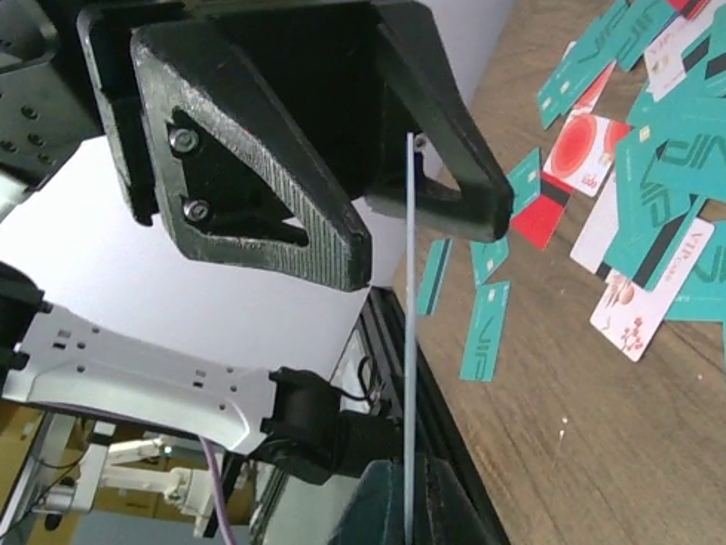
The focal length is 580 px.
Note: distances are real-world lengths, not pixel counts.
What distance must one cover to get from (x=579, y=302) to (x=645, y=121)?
0.416 feet

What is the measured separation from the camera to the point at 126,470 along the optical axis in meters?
1.450

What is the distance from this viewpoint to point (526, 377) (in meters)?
0.415

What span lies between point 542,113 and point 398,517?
491 millimetres

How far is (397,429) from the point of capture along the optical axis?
1.845ft

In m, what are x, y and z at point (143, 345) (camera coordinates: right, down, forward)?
(-0.176, 0.059, 0.475)

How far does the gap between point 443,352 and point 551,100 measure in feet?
0.823

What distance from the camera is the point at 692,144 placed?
324 millimetres

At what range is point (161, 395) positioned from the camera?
462mm

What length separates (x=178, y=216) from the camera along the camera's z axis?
170mm

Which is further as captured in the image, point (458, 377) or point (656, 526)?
point (458, 377)

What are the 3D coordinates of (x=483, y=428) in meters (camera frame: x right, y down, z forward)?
(0.095, 0.123, 0.449)

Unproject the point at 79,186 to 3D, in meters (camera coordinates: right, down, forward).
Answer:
(-0.336, -0.102, 0.708)

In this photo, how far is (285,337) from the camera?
0.848 metres

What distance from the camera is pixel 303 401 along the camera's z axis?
51.8 cm

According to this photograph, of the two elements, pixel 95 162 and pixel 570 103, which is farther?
pixel 95 162

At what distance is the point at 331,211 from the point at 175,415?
15.55 inches

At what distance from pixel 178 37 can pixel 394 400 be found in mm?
515

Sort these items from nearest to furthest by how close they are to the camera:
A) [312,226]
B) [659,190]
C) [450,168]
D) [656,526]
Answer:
[312,226] < [450,168] < [656,526] < [659,190]

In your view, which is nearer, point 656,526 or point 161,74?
point 161,74

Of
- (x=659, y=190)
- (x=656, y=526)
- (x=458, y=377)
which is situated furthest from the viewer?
(x=458, y=377)

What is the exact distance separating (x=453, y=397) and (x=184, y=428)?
8.99 inches

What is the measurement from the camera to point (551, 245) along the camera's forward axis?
1.420 feet
